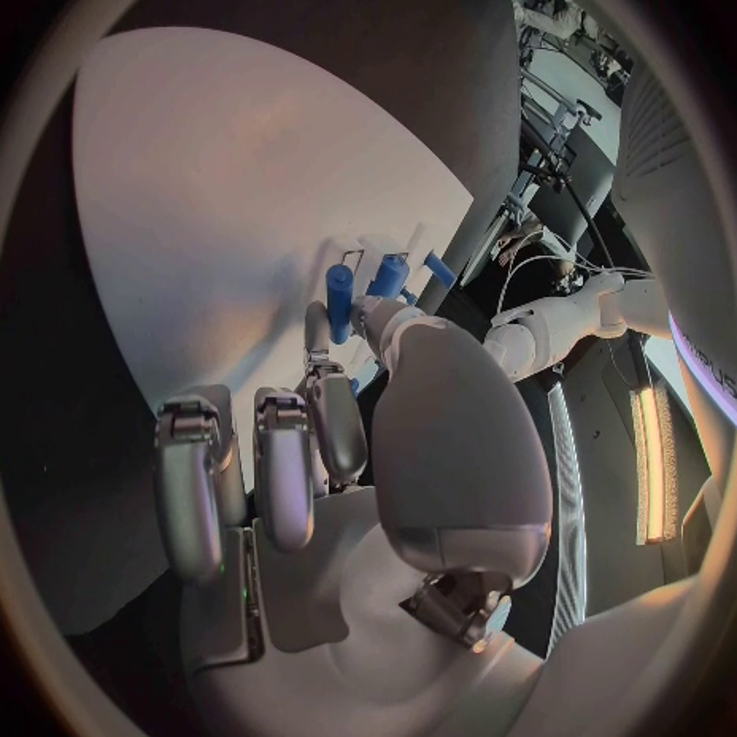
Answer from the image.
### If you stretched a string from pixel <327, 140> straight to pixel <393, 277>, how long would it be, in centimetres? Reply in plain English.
A straight line from pixel <327, 140> to pixel <393, 277> would be 8.6 cm long.

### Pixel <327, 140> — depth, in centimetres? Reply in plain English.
Seen from the camera, pixel <327, 140> lies at a depth of 7.1 cm.

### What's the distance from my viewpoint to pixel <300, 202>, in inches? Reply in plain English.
From the viewpoint of this photo, pixel <300, 202> is 3.3 in away.

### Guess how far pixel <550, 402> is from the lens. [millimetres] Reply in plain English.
Measured from the camera, pixel <550, 402> is 2281 mm away.

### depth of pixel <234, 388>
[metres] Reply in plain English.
Pixel <234, 388> appears at a camera distance of 0.123 m.

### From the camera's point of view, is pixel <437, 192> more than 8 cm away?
yes

